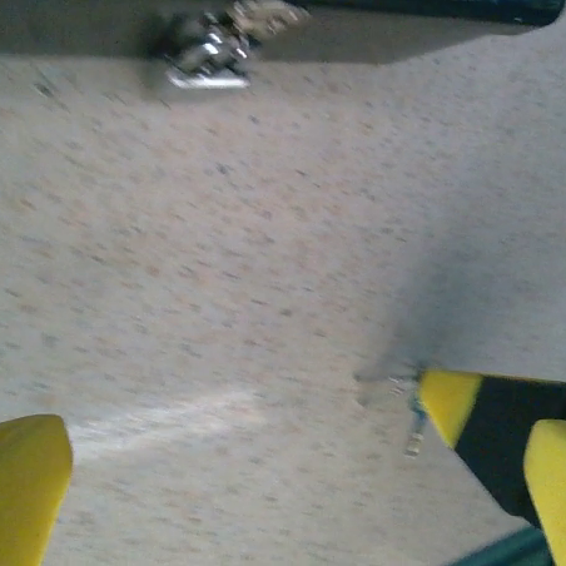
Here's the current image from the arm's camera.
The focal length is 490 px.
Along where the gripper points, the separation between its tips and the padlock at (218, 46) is 9.4 cm.
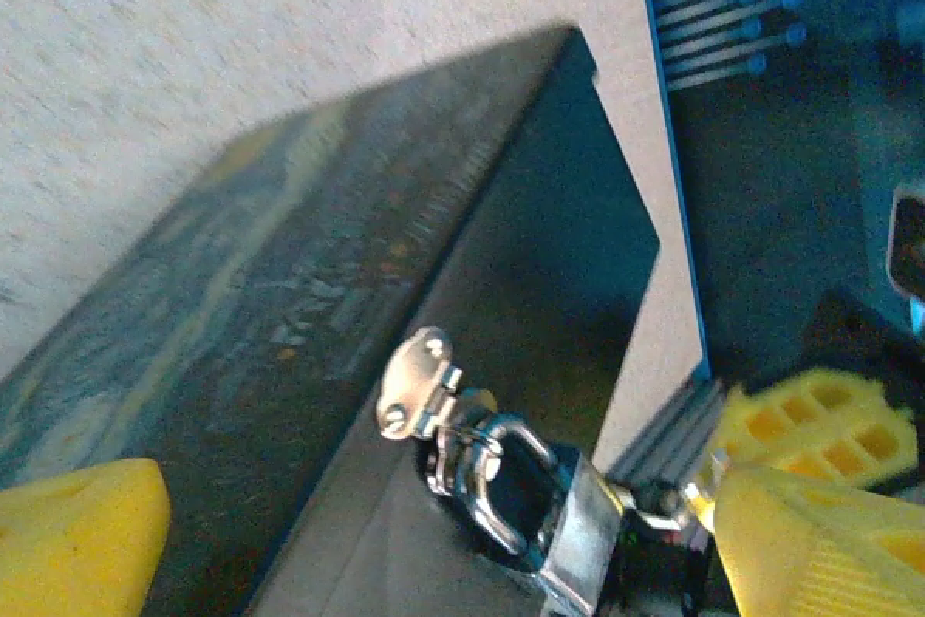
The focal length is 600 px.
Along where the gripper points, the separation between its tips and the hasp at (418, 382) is 3.0 cm.
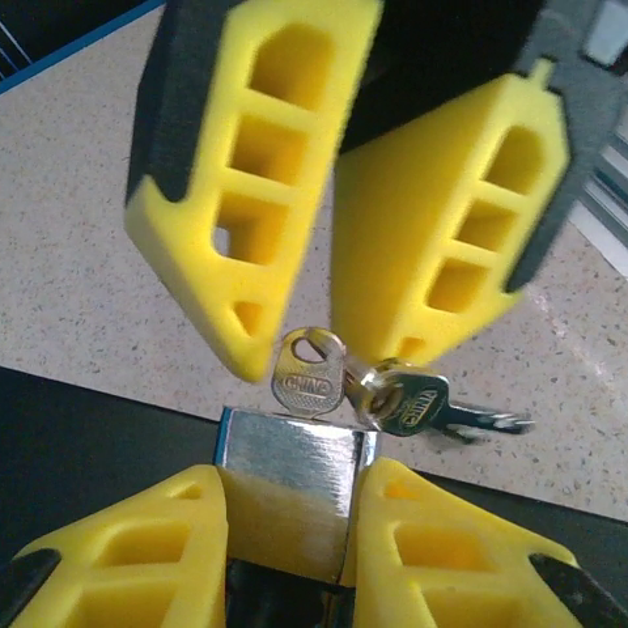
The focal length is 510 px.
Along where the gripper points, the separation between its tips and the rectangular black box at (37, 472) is 3.0 cm.
